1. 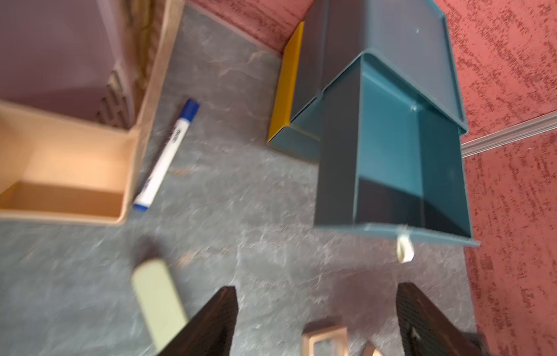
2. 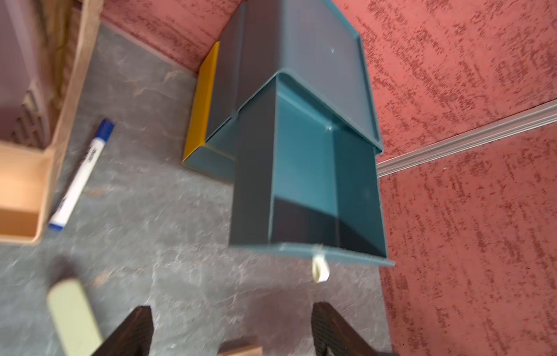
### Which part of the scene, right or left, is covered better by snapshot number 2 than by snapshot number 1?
Right

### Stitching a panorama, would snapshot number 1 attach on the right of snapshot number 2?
No

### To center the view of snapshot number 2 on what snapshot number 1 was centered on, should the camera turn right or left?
Left

